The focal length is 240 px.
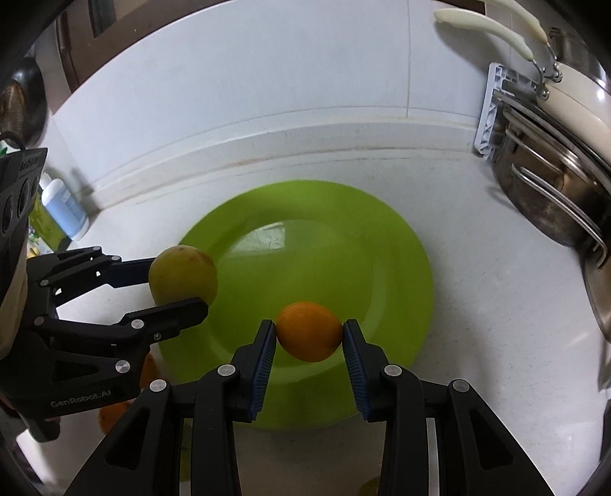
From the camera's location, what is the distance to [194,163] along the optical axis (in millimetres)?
303

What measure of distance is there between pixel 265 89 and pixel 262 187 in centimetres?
14.6

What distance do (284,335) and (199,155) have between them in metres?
0.304

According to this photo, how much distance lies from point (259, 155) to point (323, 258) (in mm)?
205

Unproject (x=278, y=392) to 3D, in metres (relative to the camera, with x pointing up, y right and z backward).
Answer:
(-0.080, -0.019, -0.127)

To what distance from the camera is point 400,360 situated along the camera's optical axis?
0.124m

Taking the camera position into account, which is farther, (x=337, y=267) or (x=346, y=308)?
(x=337, y=267)

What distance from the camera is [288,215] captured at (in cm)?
22.4

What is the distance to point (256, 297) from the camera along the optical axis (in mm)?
179

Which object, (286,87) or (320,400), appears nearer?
(320,400)

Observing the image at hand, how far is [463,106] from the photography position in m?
0.243

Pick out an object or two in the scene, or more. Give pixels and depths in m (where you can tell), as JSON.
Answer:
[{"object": "plate", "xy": [343, 244], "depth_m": 0.199}, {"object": "blue-labelled bottle", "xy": [63, 208]}, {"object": "yellow-green fruit", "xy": [182, 275], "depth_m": 0.126}]

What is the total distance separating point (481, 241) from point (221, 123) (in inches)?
13.94

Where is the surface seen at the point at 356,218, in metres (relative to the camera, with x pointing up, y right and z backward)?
(0.038, 0.042, -0.205)

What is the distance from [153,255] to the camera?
23.0cm

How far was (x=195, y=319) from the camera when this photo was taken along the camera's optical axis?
0.129 metres

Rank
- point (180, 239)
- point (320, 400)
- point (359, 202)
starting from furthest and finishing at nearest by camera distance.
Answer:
point (180, 239)
point (359, 202)
point (320, 400)

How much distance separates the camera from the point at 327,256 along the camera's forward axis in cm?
19.4
